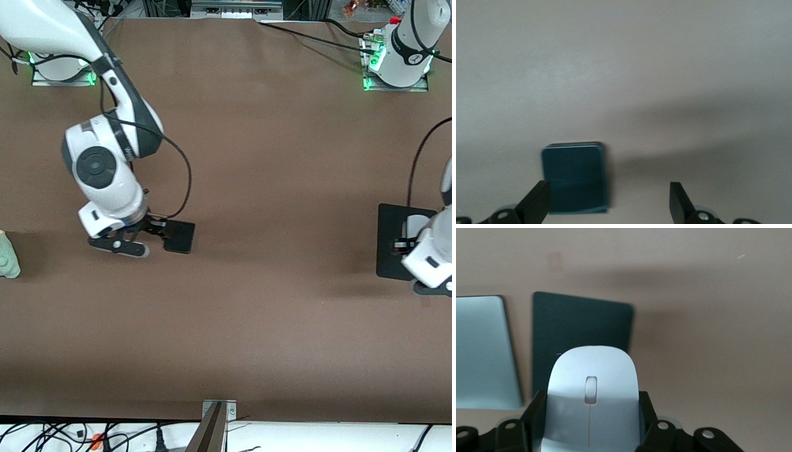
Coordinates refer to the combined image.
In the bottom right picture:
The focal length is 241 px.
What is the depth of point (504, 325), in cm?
38.5
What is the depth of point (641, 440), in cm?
12.7
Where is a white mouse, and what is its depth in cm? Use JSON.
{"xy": [592, 403], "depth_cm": 13.7}
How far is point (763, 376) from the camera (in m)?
0.367
